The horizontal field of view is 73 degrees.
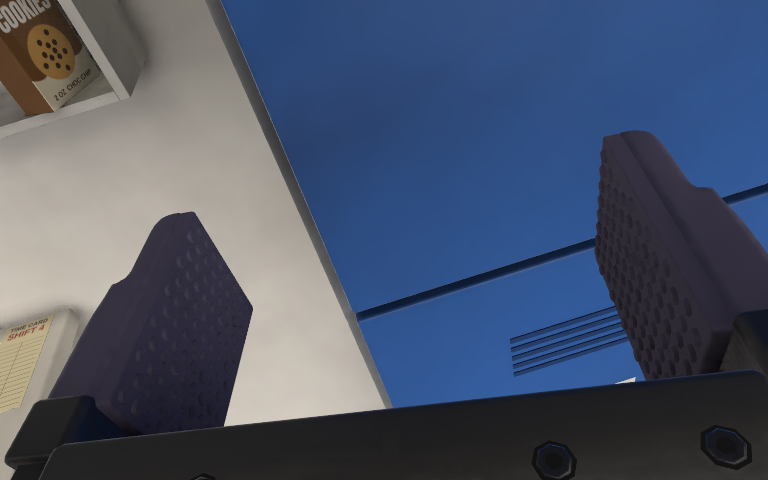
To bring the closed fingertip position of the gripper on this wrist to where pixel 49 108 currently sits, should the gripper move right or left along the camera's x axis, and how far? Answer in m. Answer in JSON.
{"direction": "left", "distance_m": 0.354}

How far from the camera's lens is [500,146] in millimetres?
289

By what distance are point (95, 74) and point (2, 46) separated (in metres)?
0.103

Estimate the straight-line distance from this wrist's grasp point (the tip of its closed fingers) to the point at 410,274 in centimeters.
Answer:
21.0

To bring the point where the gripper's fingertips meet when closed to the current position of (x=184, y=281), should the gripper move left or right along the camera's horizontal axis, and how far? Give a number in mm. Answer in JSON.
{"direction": "left", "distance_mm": 49}

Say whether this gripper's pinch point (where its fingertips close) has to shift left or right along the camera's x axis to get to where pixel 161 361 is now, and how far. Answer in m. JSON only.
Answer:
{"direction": "left", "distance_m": 0.049}

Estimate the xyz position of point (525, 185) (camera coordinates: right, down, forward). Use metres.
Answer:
(0.085, -0.033, 0.311)

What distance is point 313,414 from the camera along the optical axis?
1.246m

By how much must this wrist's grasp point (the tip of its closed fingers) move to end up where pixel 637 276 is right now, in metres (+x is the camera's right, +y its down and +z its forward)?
(0.045, 0.009, -0.030)

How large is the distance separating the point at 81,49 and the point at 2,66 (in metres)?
0.085

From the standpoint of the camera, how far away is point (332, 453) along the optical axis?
65 mm

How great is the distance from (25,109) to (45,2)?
0.112 metres

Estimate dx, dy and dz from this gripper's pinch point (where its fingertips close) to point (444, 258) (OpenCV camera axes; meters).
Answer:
(0.035, 0.013, 0.205)

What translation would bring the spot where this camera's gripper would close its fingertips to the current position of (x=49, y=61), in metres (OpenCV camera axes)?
(-0.353, -0.184, 0.410)

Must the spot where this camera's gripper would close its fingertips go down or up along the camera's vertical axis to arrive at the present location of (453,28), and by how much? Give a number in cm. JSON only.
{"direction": "up", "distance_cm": 9.7}

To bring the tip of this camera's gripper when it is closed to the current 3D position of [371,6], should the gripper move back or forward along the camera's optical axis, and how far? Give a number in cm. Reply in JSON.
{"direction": "forward", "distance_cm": 9.7}

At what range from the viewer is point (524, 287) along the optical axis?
37.1cm

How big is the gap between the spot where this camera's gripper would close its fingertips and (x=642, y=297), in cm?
5.6

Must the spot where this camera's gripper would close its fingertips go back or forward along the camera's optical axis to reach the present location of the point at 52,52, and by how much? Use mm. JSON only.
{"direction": "forward", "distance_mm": 413}

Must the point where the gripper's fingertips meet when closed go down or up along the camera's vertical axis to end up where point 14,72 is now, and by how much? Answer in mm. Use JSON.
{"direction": "up", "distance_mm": 166}
